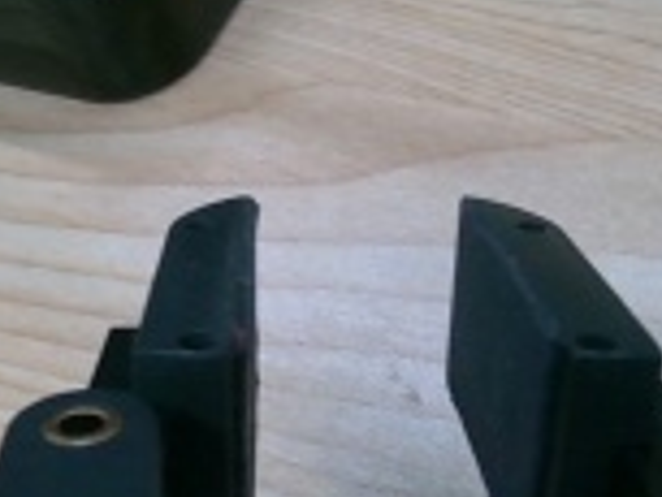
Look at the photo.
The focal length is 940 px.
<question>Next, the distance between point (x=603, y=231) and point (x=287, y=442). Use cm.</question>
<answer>5.8 cm</answer>
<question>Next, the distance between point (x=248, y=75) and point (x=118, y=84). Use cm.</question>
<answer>2.5 cm</answer>
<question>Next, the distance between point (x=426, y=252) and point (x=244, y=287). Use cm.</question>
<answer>6.8 cm</answer>
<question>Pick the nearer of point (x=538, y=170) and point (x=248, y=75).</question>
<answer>point (x=538, y=170)</answer>
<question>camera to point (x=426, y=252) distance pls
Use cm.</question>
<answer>15.1 cm</answer>
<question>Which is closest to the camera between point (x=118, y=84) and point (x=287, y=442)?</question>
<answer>point (x=287, y=442)</answer>
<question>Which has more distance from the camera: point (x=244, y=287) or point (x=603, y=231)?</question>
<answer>point (x=603, y=231)</answer>
